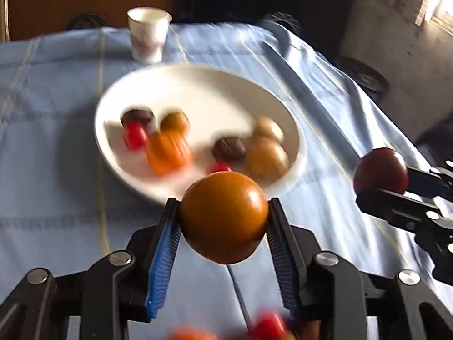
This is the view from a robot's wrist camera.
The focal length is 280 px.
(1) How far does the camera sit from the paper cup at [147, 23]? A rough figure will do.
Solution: 42 cm.
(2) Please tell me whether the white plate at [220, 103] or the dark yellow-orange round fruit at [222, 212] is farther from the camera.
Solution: The white plate.
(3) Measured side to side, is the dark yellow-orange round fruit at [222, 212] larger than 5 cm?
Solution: No.
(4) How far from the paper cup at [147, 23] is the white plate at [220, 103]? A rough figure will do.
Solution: 18 cm.
